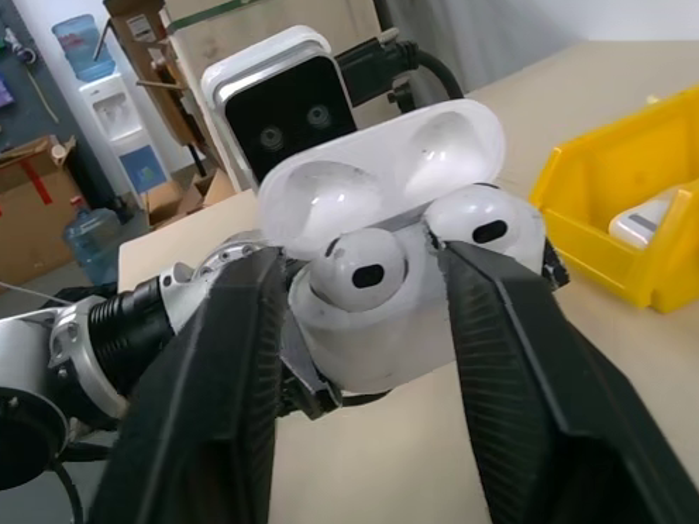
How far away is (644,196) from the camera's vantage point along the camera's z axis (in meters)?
0.423

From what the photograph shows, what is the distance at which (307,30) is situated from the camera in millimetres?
182

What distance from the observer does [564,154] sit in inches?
14.68

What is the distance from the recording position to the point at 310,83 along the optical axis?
17.1 cm

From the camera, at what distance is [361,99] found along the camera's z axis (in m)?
0.185

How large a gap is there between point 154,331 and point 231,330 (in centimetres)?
19.0

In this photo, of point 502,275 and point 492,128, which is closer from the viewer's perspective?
point 502,275

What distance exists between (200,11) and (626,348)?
939 millimetres

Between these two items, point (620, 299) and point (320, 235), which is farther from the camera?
point (620, 299)

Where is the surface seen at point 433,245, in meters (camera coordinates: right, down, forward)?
(0.018, -0.003, 0.118)

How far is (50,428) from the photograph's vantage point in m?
0.242

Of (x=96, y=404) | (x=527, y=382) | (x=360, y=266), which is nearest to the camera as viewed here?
(x=527, y=382)

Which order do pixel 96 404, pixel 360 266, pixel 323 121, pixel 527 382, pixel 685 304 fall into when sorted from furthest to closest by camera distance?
pixel 685 304
pixel 96 404
pixel 323 121
pixel 360 266
pixel 527 382

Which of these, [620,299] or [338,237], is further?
[620,299]

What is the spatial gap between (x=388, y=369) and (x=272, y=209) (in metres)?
0.045

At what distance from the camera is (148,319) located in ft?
0.805

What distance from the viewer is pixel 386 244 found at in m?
0.115

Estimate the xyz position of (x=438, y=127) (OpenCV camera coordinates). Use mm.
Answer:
(22, -33, 134)

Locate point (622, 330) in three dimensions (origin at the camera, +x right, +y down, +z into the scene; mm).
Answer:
(158, 40, 328)

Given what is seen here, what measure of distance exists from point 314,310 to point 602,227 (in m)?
0.356

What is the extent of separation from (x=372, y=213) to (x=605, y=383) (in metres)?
0.068

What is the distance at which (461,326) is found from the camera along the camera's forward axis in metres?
0.089

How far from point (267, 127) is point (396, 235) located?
0.250ft
